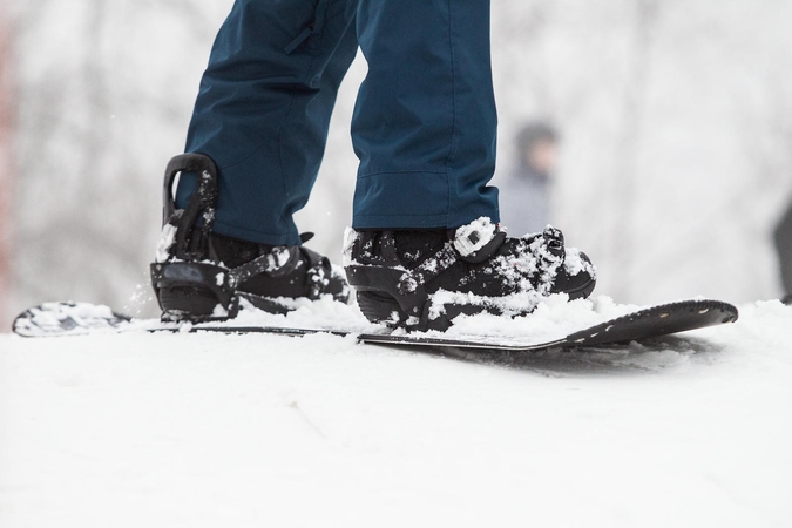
**Question:** What distance is there between the snowboard binding at (x=229, y=262) and the blurred background person at (x=529, y=180)? Round it. Spell it out.
**Answer:** Two hundred eighty-eight centimetres

**Question:** What distance is there between the point at (x=146, y=183) and the black snowboard boot at (x=459, y=272)? Round it. Spell it out.
**Answer:** Three hundred one centimetres

**Question:** What distance is there between the point at (x=215, y=282) and the snowboard at (x=418, y=340)? Round it. Spell it out.
**Answer:** Forty-one centimetres

**Question:** What distance is there between the point at (x=525, y=119) and the point at (x=457, y=29)? Round it. Spell it out.
**Answer:** Three hundred twenty-three centimetres

